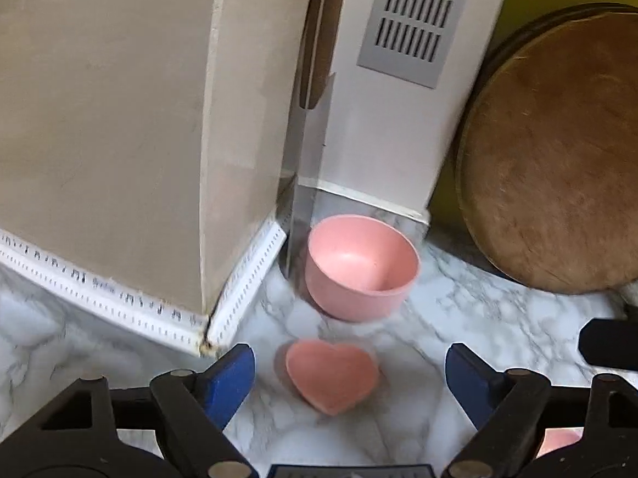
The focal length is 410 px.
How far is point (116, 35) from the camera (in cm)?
15.3
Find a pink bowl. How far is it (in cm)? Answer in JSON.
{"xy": [362, 266], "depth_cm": 44.0}
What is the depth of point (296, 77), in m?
0.29
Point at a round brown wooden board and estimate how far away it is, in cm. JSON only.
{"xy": [597, 145], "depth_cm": 36.0}
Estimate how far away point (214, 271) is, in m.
0.27
